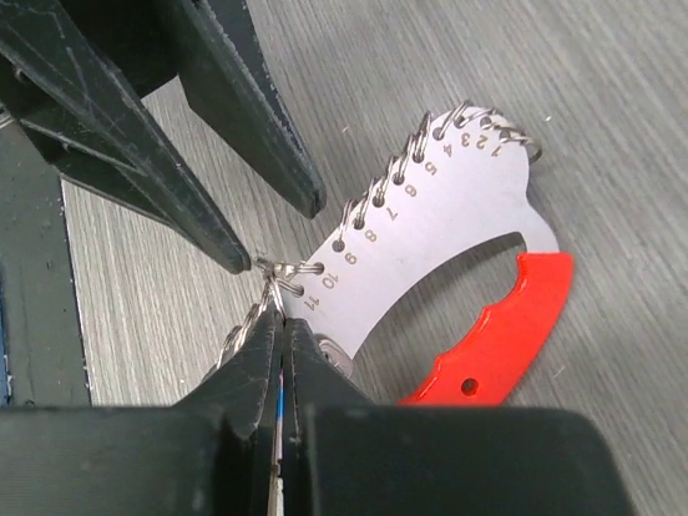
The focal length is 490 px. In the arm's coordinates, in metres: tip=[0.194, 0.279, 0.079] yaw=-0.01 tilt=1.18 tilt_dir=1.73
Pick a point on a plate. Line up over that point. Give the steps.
Plate: pixel (439, 246)
Where the gripper would land: (340, 350)
Error right in the picture ≈ 0.046 m
Error up in the picture ≈ 0.030 m
Picture right, in the arm's axes = (cos(yaw), sin(yaw)) = (cos(-0.01), sin(-0.01)) = (1.000, -0.010)
Picture up, in the arm's axes = (-sin(yaw), cos(yaw)) = (0.010, 1.000)
Move = error right * picture right + error up * picture up = 0.046 * (1.000, -0.010) + 0.030 * (0.010, 1.000) = (0.046, 0.030) m
New position = tip + move = (0.194, 0.279) + (0.046, 0.030) = (0.240, 0.309) m
Distance to move = sqrt(0.046^2 + 0.030^2) = 0.055 m
Lined up already (within 0.02 m)? 0.055 >= 0.02, so no
